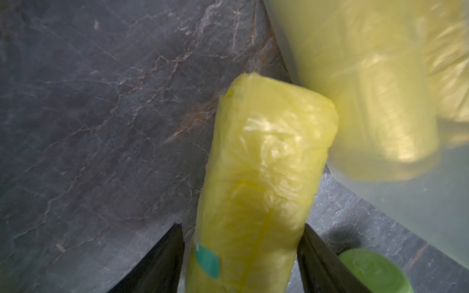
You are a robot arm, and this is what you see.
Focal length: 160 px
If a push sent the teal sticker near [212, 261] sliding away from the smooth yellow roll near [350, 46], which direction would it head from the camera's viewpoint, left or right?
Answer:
left
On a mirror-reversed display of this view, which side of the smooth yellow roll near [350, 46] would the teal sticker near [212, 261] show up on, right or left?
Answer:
right
